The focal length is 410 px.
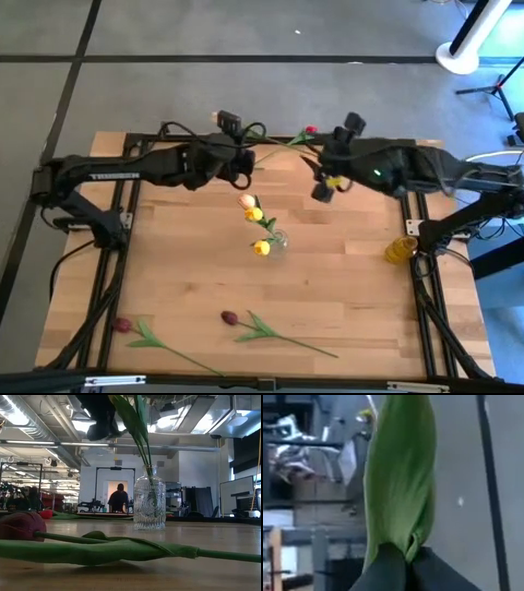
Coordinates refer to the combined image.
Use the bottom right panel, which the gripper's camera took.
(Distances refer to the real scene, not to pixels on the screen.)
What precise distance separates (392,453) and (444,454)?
227.3cm

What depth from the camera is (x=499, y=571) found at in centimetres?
187.3

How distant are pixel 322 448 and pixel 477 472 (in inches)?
77.18

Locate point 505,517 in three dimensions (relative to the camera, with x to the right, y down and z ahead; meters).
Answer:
(0.492, 0.108, 1.825)

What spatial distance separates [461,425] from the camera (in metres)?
2.181

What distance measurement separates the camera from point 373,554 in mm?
99

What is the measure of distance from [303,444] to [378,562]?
11.458 ft

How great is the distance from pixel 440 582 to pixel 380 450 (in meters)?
0.037

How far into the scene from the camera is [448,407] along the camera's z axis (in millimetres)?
2309

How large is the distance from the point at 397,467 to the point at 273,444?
3309 millimetres

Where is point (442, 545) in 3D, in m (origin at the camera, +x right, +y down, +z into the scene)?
(0.278, 0.296, 2.339)

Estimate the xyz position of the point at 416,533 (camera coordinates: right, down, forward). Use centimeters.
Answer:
(0.6, 1.0, 10.1)

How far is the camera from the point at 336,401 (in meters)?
4.228

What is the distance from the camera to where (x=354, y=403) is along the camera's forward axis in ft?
12.255

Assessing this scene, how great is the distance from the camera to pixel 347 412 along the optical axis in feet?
12.648

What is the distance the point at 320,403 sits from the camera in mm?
4371

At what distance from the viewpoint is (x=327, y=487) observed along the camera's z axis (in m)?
3.811
